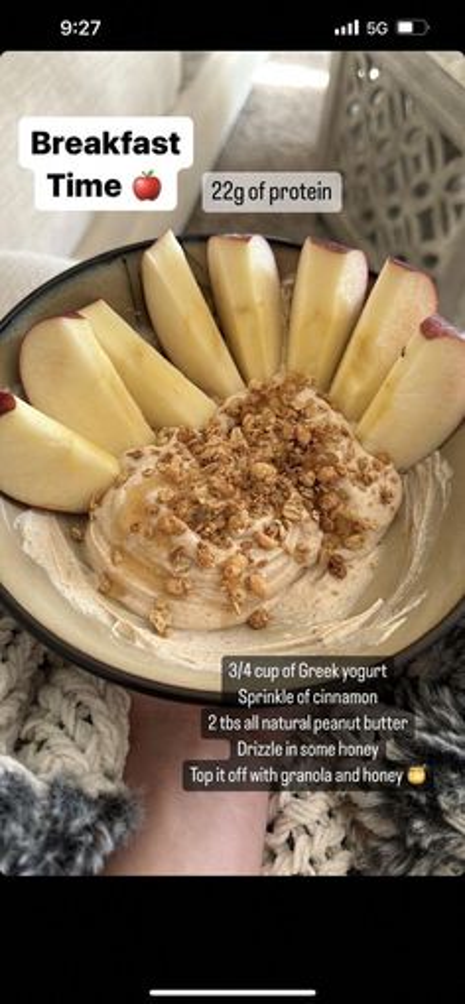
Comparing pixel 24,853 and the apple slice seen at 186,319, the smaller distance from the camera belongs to pixel 24,853.
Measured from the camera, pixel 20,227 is 0.595 metres away.
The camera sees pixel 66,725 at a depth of 0.507 metres.
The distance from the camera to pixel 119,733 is 0.506 metres.
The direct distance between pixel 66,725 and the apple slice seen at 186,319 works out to 0.161 metres.
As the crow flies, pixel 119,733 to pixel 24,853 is 0.054 metres.
